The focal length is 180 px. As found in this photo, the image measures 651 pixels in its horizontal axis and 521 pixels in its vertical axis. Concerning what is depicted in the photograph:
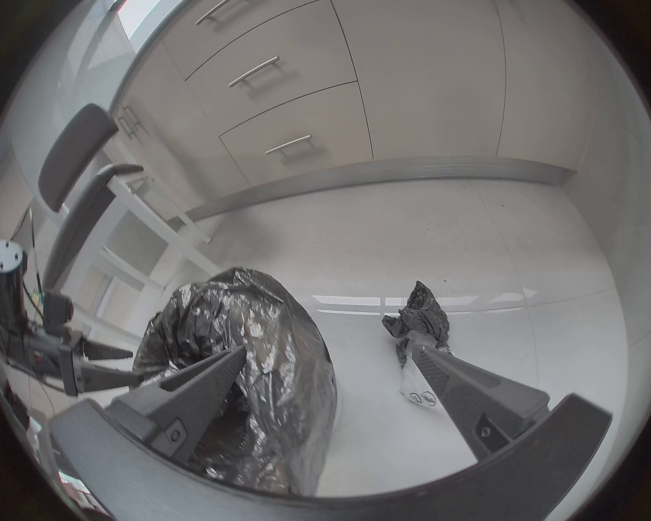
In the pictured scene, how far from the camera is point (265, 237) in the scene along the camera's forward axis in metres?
0.59

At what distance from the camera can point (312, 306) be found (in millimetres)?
389

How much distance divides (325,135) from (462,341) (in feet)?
1.91

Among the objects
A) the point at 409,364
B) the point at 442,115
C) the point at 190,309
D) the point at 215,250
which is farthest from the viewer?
the point at 215,250

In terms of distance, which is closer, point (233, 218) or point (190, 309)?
point (190, 309)

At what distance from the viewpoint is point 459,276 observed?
0.32m

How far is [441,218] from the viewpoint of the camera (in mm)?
415

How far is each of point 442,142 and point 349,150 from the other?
26.5 cm

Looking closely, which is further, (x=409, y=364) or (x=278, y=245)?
(x=278, y=245)

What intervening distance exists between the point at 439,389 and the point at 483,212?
0.55 metres

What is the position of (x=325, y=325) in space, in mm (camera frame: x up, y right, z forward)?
(-134, 0, 354)

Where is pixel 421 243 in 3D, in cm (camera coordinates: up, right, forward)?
(4.4, 23.4, 39.5)

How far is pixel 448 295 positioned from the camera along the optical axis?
1.009 feet

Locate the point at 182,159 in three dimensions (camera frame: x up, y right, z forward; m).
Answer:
(0.407, -0.575, 0.524)

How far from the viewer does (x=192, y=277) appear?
0.61 m

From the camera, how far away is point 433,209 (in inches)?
17.40

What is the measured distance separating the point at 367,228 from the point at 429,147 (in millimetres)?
295

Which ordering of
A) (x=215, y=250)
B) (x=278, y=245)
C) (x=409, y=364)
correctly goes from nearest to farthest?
(x=409, y=364) < (x=278, y=245) < (x=215, y=250)

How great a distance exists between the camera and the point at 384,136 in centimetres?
39.8

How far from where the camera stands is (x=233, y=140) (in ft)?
1.51

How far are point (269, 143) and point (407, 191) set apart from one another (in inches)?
18.10

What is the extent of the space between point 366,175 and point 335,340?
1.717 feet

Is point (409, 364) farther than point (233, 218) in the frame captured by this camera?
No
